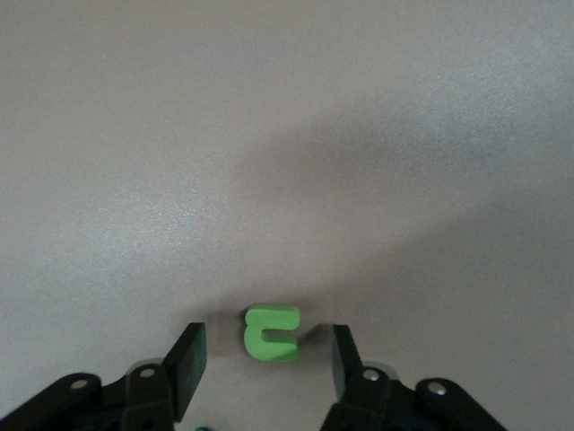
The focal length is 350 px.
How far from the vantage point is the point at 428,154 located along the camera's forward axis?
15.3 centimetres

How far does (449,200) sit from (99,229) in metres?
0.16

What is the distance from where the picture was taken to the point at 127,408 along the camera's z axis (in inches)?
3.77

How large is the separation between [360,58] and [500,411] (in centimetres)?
17.4

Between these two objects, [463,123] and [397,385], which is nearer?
[397,385]

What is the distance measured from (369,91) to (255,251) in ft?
0.29

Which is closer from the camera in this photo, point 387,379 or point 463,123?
point 387,379

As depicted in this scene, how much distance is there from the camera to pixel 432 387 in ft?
0.34

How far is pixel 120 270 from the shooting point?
0.529ft

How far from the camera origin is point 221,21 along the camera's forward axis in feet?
0.50

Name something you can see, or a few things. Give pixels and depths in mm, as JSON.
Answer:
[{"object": "green letter", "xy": [255, 337], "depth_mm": 155}]

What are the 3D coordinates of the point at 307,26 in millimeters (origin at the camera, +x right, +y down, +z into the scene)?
(8, -84, 150)

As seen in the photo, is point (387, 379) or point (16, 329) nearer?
point (387, 379)

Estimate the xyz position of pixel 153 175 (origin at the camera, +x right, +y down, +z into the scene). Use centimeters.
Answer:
(-6.2, -2.0, 15.7)

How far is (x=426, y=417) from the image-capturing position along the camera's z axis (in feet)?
0.33

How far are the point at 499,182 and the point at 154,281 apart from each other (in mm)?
163

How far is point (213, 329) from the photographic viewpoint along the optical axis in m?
0.16

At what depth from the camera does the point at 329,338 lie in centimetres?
16.1
